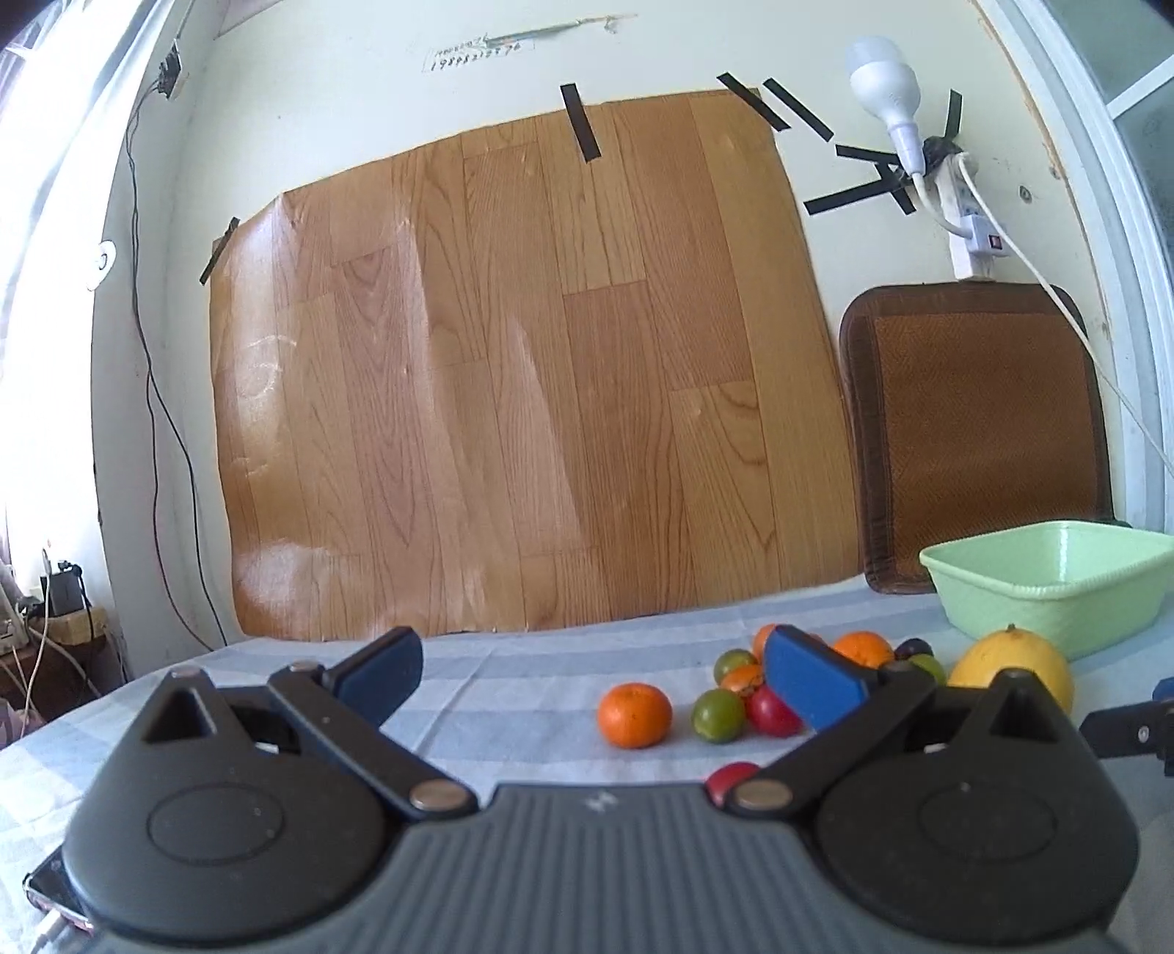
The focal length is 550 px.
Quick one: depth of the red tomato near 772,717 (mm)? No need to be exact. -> About 244 millimeters from the camera.
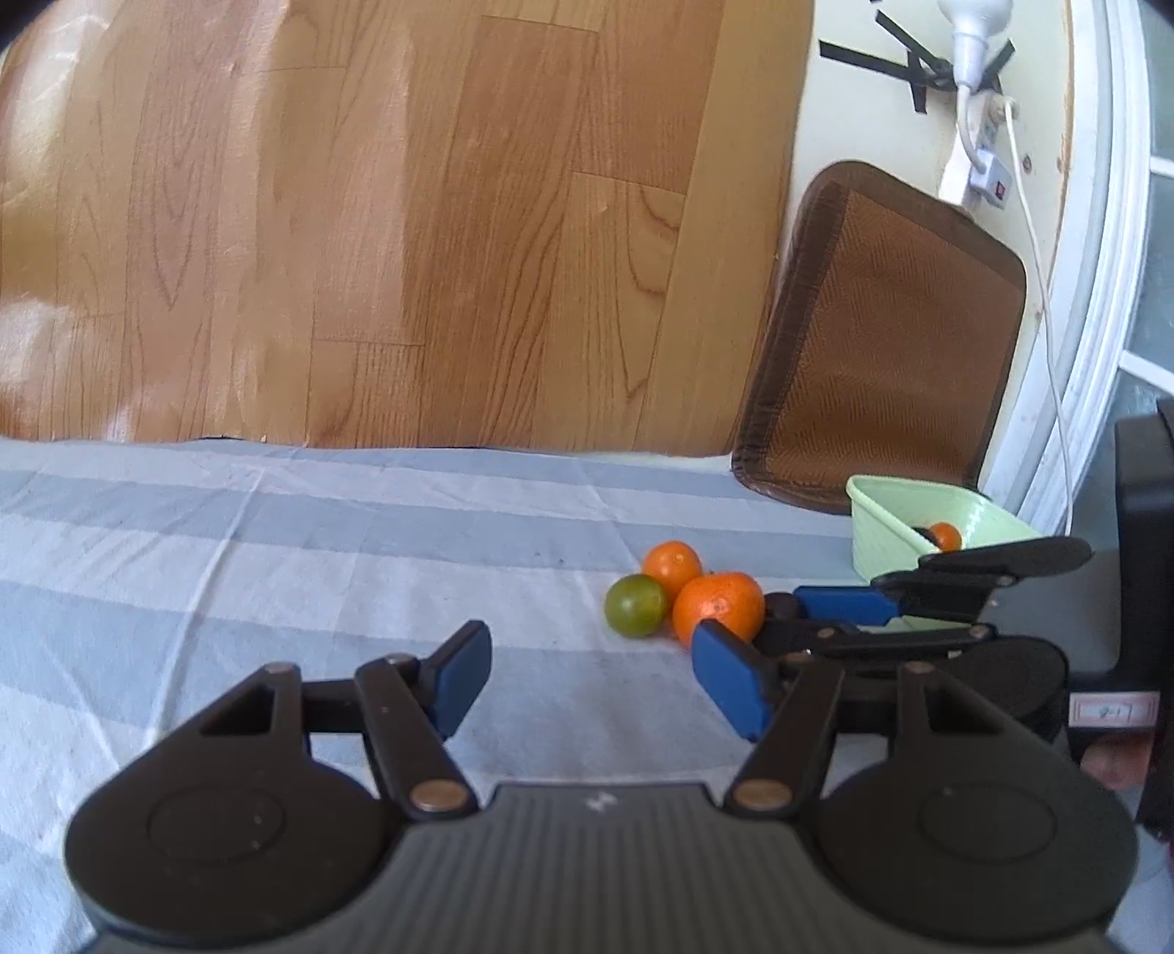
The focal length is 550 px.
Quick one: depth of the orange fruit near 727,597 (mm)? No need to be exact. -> About 216 millimeters from the camera.
